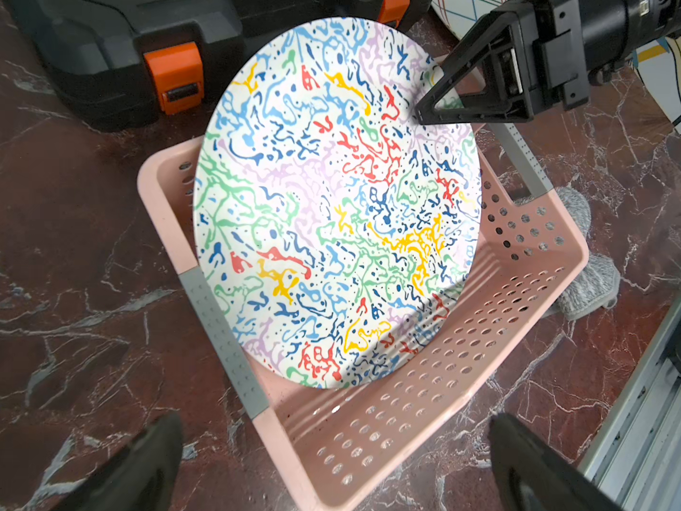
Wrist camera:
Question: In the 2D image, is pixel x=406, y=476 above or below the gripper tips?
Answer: below

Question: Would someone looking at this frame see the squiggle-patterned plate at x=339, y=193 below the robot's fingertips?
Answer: no

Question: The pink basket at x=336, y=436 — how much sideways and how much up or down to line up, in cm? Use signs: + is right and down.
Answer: (0.2, 12.5)

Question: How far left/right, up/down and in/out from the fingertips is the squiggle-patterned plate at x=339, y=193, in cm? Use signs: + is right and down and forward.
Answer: (0.5, -1.1, 17.2)

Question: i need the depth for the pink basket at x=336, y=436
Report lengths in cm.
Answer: 22.4

